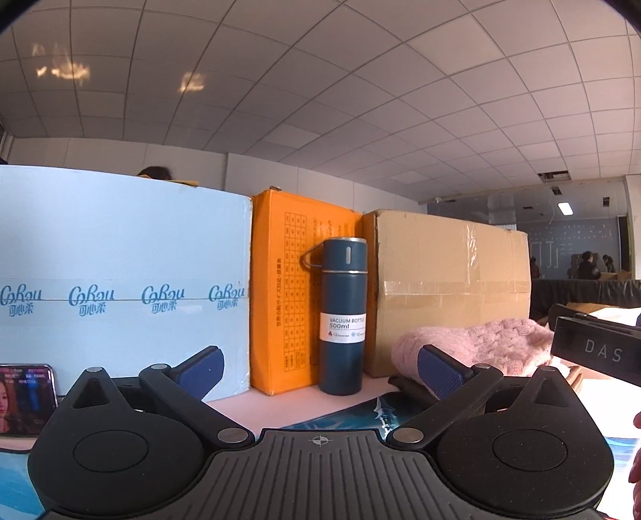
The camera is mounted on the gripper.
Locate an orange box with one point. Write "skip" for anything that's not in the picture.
(289, 296)
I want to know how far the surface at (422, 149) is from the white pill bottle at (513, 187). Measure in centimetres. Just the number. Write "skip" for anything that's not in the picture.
skip
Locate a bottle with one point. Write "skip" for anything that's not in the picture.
(345, 316)
